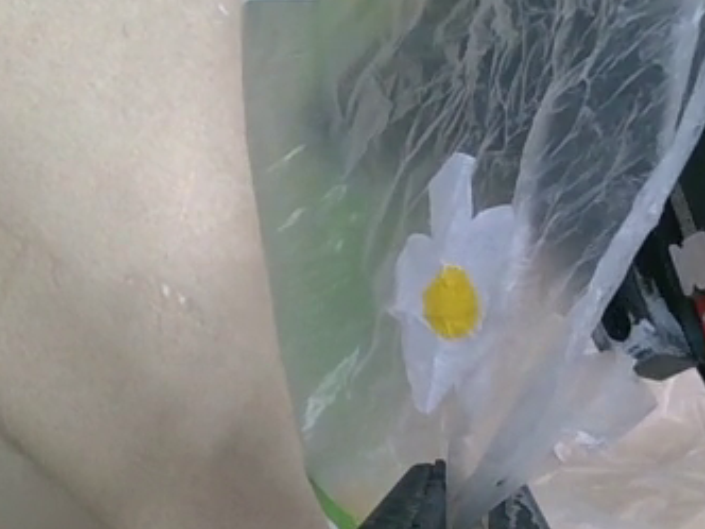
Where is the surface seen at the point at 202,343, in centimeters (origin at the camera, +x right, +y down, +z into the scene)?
(-4.5, 2.5, 29.5)

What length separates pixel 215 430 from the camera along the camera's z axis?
29.5cm

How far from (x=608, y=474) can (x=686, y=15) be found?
0.188 metres

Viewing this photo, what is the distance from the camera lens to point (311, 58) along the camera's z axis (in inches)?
10.73

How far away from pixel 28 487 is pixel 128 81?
12.2 centimetres

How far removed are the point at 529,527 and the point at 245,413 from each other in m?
0.194

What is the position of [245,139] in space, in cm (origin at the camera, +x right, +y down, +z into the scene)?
(-3.1, -3.8, 29.7)

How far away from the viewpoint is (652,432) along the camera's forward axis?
29.3 centimetres

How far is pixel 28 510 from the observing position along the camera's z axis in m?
0.229

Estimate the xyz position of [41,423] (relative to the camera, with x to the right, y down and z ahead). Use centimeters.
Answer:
(-9.2, 4.9, 29.2)

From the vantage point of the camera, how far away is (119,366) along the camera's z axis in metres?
0.293

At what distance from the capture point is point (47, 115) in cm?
29.4

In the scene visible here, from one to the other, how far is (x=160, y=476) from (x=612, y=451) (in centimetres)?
14.6

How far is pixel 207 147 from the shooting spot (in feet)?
0.973

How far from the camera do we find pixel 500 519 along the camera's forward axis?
0.375 feet

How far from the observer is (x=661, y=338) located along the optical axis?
0.507 ft
